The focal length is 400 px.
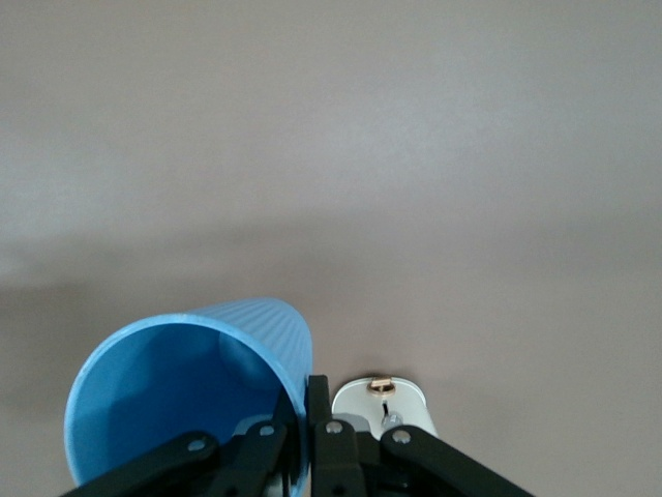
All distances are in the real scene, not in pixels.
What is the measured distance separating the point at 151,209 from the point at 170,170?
0.060 meters

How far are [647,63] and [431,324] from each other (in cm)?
43.2

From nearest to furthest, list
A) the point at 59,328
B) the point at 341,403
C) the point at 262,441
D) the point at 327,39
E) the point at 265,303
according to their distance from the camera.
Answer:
the point at 262,441 < the point at 265,303 < the point at 327,39 < the point at 341,403 < the point at 59,328

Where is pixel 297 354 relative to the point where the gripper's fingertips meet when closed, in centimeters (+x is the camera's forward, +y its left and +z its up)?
(0.6, 0.5, 1.6)

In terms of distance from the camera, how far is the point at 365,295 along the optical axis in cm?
56.3

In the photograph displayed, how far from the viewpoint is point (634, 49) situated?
0.499 metres

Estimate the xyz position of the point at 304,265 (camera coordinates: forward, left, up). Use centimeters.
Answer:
(55.7, 4.0, -2.1)

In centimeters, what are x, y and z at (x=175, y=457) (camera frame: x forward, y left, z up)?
(10.3, 4.1, -5.4)

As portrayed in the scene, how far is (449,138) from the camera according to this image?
0.523m

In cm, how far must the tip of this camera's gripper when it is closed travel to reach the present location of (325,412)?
3.6

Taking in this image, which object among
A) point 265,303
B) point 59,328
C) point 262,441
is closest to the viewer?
point 262,441

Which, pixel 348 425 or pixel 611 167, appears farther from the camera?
pixel 611 167

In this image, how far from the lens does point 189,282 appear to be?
1.848 ft

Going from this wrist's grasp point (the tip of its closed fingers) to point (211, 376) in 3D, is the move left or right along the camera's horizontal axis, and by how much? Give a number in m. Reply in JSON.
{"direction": "left", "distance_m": 0.061}

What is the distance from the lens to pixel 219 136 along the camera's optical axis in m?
0.526

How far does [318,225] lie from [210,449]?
44.7cm

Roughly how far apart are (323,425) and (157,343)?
0.366 feet

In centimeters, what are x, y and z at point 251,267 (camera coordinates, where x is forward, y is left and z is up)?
(55.8, 11.4, -2.4)

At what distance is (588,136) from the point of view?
519 mm

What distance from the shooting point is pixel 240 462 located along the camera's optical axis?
99 mm

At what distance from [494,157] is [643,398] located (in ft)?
1.390

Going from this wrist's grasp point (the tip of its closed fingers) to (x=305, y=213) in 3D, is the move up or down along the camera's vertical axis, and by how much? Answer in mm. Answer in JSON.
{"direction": "up", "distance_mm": 109}

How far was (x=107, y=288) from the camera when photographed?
0.567 meters

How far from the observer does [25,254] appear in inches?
22.00

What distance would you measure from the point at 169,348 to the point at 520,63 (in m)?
0.525

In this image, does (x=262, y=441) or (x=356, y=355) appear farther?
(x=356, y=355)
